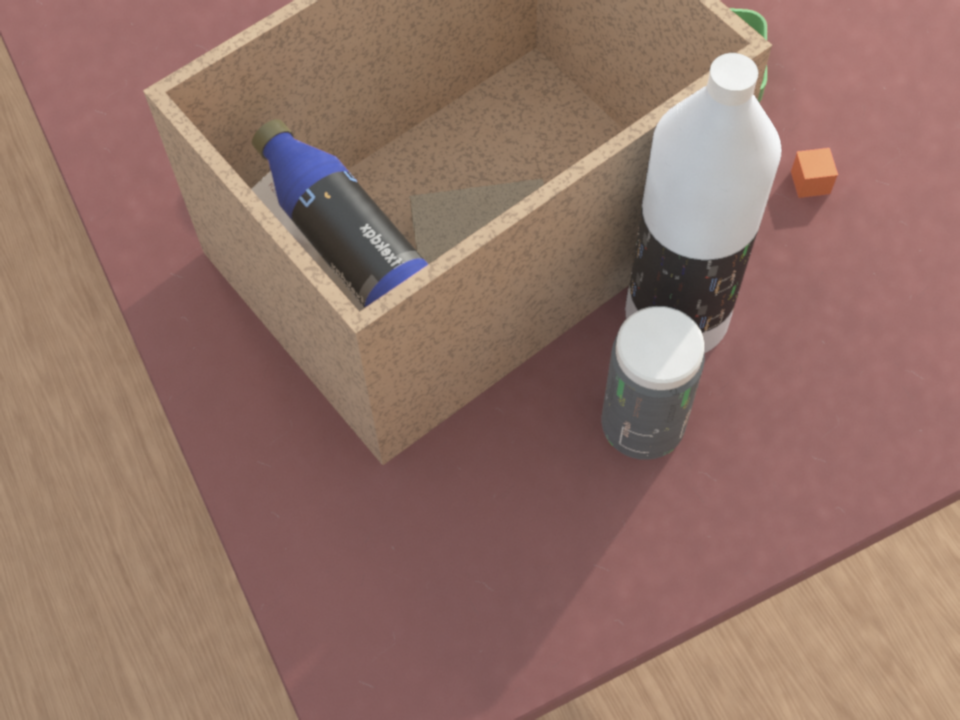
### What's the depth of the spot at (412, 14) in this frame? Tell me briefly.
It's roughly 1096 millimeters from the lens.

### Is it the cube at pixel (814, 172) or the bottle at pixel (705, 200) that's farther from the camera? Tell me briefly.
The cube is farther.

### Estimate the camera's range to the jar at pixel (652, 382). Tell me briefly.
Around 947 millimeters.

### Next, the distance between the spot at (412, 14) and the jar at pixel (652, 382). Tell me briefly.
379 millimeters or so.

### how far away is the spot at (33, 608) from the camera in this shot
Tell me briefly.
Maybe 1921 millimeters.

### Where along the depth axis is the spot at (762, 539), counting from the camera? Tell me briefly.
Roughly 1034 millimeters.

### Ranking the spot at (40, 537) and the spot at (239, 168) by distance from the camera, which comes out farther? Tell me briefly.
The spot at (40, 537) is further.

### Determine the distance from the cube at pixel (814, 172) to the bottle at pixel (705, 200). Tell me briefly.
Somewhere around 291 millimeters.

